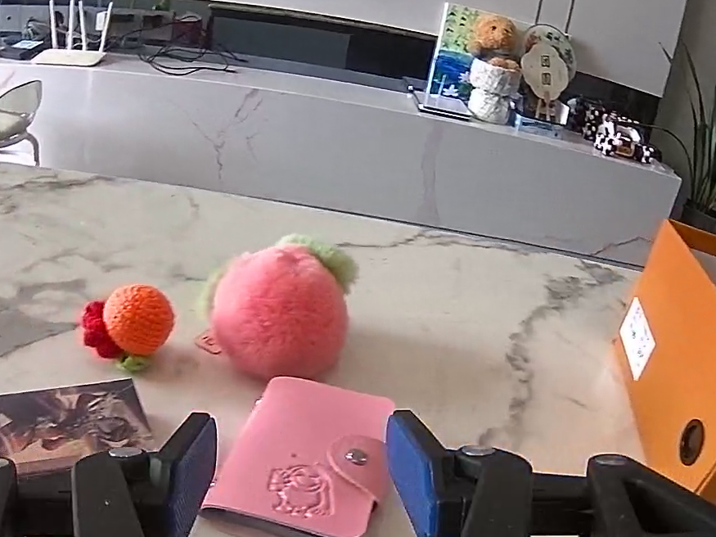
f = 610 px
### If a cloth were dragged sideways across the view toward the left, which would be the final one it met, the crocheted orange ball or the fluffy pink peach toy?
The crocheted orange ball.

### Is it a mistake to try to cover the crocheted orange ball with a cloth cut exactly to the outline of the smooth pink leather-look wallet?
No.

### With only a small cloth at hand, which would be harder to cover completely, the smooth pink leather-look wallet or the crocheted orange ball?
The smooth pink leather-look wallet.

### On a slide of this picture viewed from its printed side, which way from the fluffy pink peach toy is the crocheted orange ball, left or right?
Left.

